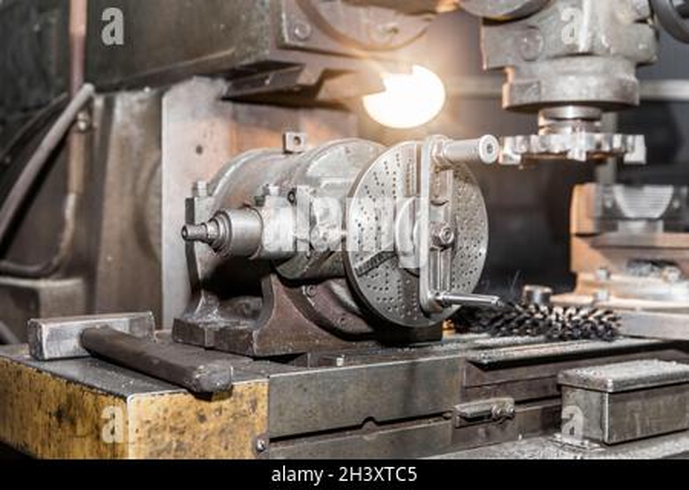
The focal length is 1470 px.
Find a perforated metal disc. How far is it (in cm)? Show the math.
Pixel: (385, 258)
Edges: (404, 325), (409, 143)
Size in the image = √((409 − 404)² + (325 − 143)²) = 182 px
Real size ≈ 16.8 cm
Depth = focal length × real size / size in the image = 1470 × 16.8 / 182 = 135.7 cm
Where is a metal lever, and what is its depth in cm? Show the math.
Pixel: (443, 213)
Edges: (438, 313), (450, 140)
Size in the image = √((450 − 438)² + (313 − 140)²) = 173 px
Real size ≈ 15.9 cm
Depth = focal length × real size / size in the image = 1470 × 15.9 / 173 = 135.1 cm
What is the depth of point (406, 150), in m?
1.368
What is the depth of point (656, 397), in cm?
141.0
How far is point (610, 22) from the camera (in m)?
1.564
